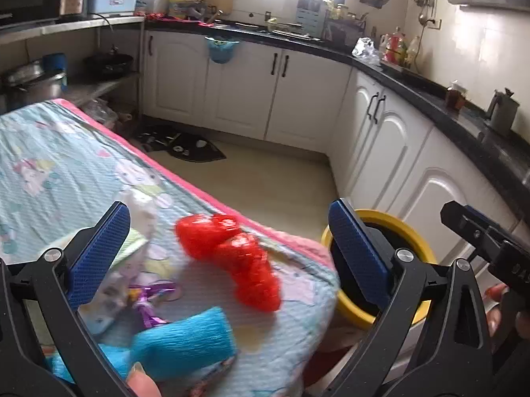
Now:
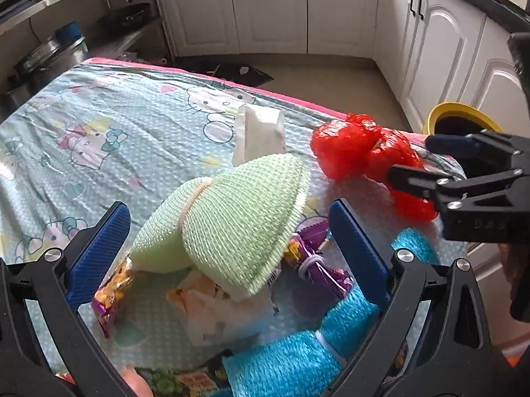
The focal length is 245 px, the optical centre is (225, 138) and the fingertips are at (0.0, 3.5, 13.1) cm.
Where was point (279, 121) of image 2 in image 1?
[150, 206]
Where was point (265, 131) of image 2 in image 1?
[137, 211]
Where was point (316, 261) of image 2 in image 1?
[142, 305]
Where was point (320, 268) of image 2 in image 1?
[143, 309]
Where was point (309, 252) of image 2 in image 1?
[143, 299]
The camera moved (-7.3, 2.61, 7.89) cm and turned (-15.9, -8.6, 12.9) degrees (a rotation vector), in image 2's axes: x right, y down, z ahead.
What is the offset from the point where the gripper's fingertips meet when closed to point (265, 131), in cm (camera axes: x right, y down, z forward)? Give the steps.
In image 1: (137, 211)
Lens distortion: too large to triangulate
Estimated depth ~ 17.6 cm
Right of the camera = (x - centre x) * depth / focal length = (265 - 225) * 17.6 / 245 = 2.9 cm
Down from the camera = (y - centre y) * depth / focal length = (131 - 138) * 17.6 / 245 = -0.5 cm
From the fingertips = (right, down, depth) - fingertips = (2.9, -0.5, 17.6) - (0.0, 3.5, 13.1) = (2.9, -4.0, 4.5) cm
If I closed now, would that point be between the fingertips? no
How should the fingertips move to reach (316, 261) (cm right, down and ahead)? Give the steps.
In image 1: (142, 305)
Lens distortion: too large to triangulate
Estimated depth ~ 13.4 cm
Right of the camera ~ 5.8 cm
Down from the camera ~ 7.9 cm
From the fingertips = (right, down, depth) - fingertips = (5.8, 7.9, 13.4) - (0.0, 3.5, 13.1) = (5.8, 4.4, 0.3) cm
If I closed now, would that point be between the fingertips? no
